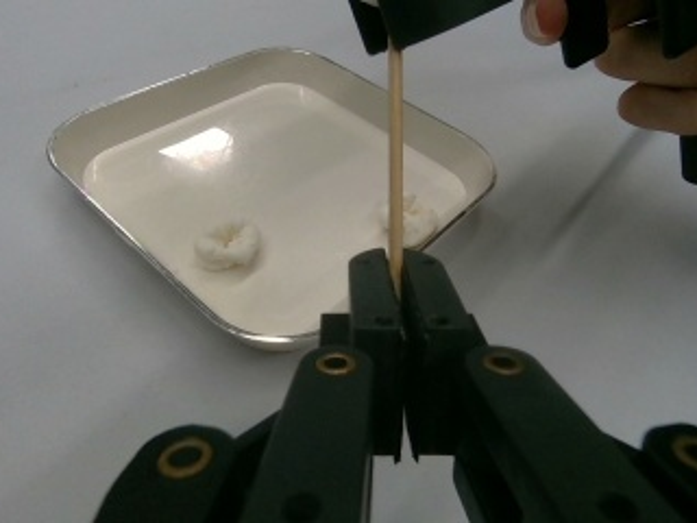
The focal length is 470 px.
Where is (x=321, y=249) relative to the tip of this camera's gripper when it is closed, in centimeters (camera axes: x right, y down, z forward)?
(-1.9, -1.2, 7.8)

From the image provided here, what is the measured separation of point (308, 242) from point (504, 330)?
0.084 meters

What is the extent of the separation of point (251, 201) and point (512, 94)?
195 mm

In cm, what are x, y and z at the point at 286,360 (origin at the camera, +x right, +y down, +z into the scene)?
(-2.1, 3.3, 15.9)

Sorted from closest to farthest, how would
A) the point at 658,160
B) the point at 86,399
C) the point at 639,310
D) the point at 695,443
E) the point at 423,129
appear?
the point at 695,443
the point at 86,399
the point at 639,310
the point at 423,129
the point at 658,160

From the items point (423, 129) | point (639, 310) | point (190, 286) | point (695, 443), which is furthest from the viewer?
point (423, 129)

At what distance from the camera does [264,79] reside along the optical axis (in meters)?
0.262

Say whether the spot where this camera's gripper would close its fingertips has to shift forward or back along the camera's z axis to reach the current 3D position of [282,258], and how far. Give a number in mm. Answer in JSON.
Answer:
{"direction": "forward", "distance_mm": 72}

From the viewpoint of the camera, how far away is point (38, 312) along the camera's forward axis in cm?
15.8

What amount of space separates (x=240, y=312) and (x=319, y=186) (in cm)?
7.6

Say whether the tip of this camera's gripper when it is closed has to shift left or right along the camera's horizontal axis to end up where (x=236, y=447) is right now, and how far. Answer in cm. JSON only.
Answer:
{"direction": "left", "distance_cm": 2.2}

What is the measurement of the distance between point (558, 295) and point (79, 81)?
0.857ft

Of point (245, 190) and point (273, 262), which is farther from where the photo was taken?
point (245, 190)

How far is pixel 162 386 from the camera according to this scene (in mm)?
147

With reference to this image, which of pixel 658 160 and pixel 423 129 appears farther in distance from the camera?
pixel 658 160

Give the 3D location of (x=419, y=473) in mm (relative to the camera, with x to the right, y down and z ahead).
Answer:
(21, 63, 141)

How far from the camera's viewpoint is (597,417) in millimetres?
160

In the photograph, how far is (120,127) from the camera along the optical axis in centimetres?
21.4

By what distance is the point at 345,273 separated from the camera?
18.5 cm

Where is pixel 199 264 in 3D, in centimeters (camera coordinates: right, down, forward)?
(-5.7, 0.1, 17.8)

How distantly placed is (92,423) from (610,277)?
0.205 m

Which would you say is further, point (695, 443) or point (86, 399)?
point (86, 399)

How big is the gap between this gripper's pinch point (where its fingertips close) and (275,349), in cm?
5.4

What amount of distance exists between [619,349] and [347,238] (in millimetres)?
114

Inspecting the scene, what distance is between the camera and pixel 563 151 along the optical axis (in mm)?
267

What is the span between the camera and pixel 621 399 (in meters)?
0.166

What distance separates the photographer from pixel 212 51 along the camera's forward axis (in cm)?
28.9
